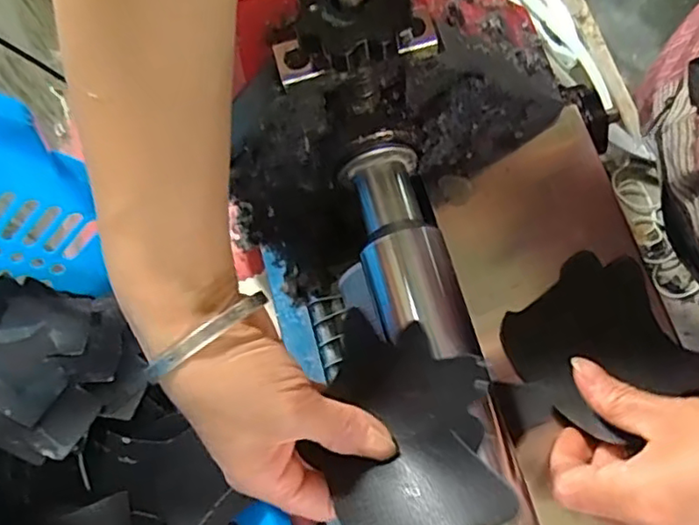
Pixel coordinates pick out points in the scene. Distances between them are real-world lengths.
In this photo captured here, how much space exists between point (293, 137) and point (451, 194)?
97mm

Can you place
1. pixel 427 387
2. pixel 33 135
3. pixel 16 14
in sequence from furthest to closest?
pixel 16 14, pixel 33 135, pixel 427 387

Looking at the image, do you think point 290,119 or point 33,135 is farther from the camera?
point 33,135

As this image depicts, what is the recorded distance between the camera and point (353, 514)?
10.02 inches

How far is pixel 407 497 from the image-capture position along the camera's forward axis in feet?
0.84

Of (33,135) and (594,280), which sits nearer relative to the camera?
(594,280)

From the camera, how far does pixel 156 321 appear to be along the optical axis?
0.24m

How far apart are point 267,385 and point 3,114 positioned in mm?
280

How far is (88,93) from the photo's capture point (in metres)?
0.23

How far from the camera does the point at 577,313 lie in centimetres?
31.6

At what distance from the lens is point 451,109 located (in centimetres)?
31.4

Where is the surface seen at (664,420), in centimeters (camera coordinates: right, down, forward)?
(13.3, 6.6, 25.4)

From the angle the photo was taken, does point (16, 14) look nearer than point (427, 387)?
No

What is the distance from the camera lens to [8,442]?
1.424 ft

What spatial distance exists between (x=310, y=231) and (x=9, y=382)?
25.1 centimetres

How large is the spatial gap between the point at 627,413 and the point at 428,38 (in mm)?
185

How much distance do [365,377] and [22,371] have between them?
29.7 centimetres

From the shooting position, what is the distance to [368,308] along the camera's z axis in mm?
304

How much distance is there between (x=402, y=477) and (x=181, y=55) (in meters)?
0.19

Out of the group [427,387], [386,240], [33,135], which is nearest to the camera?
[427,387]

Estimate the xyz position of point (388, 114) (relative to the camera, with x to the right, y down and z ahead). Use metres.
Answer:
(0.020, -0.073, 0.315)

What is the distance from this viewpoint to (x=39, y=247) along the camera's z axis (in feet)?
1.65

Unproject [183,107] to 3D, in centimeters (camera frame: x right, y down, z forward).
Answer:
(-6.4, -5.9, 24.9)
